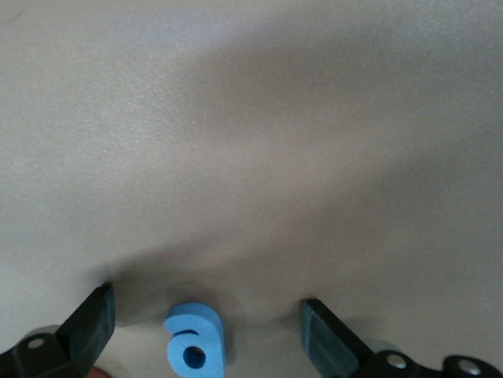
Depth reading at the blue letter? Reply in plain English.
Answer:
The estimated depth of the blue letter from the camera is 13.7 cm.
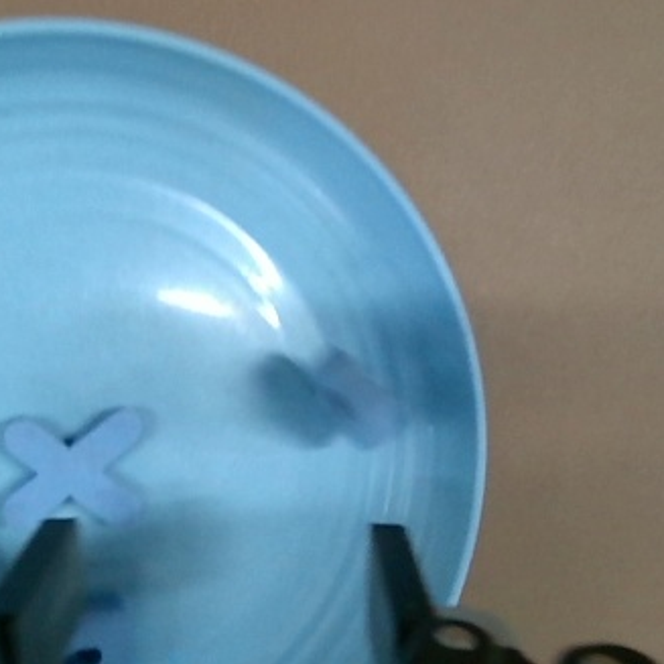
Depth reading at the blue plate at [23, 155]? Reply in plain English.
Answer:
The estimated depth of the blue plate at [23, 155] from the camera is 18.4 cm.
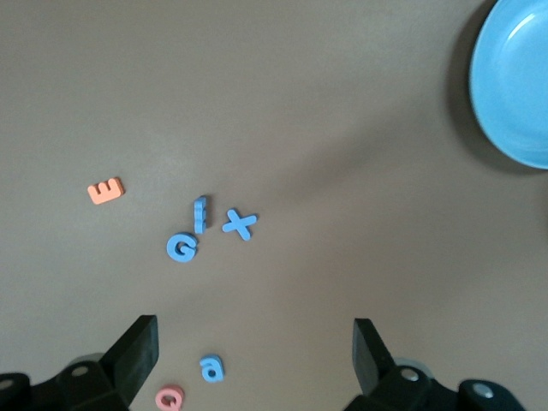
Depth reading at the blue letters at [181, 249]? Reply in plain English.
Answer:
The estimated depth of the blue letters at [181, 249] from the camera is 36.2 cm.
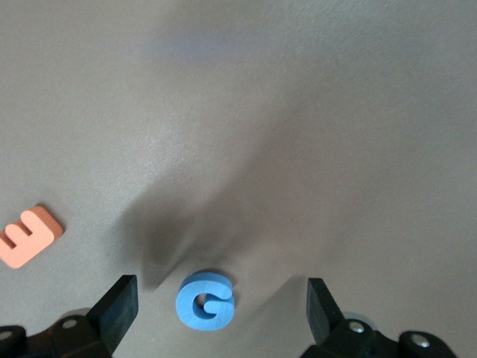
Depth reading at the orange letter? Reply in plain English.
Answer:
The estimated depth of the orange letter from the camera is 14.4 cm.
